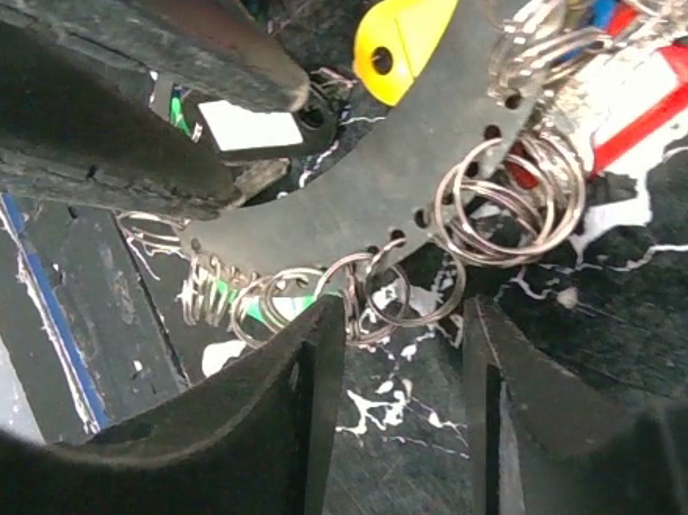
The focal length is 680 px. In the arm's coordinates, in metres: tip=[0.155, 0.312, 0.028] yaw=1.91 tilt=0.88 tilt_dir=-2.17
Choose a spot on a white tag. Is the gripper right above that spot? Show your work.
White tag: pixel (242, 129)
Spot straight below the gripper: (436, 293)
Gap right in the image ~ -0.056 m
Gap up in the image ~ 0.038 m
Image right, in the arm's axes = (cos(yaw), sin(yaw)) = (cos(1.91), sin(1.91)) = (-0.333, 0.943)
Image up, in the arm's axes = (-sin(yaw), cos(yaw)) = (-0.943, -0.333)
Move = gap right * image right + gap up * image up = -0.056 * (-0.333, 0.943) + 0.038 * (-0.943, -0.333) = (-0.017, -0.065) m
Target = tip + move = (0.155, 0.312) + (-0.017, -0.065) = (0.138, 0.247) m
Length of the move = sqrt((-0.017)**2 + (-0.065)**2) = 0.067 m
Lined up (within 0.02 m)? 0.067 >= 0.02, so no
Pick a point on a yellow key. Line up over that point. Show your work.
Yellow key: pixel (403, 25)
Spot straight below the gripper: (436, 293)
Gap right in the image ~ 0.002 m
Gap up in the image ~ 0.060 m
Image right, in the arm's axes = (cos(yaw), sin(yaw)) = (cos(1.91), sin(1.91)) = (-0.333, 0.943)
Image up, in the arm's axes = (-sin(yaw), cos(yaw)) = (-0.943, -0.333)
Move = gap right * image right + gap up * image up = 0.002 * (-0.333, 0.943) + 0.060 * (-0.943, -0.333) = (-0.057, -0.018) m
Target = tip + move = (0.155, 0.312) + (-0.057, -0.018) = (0.098, 0.294) m
Length of the move = sqrt((-0.057)**2 + (-0.018)**2) = 0.060 m
Already lined up (within 0.02 m)? 0.060 >= 0.02, so no
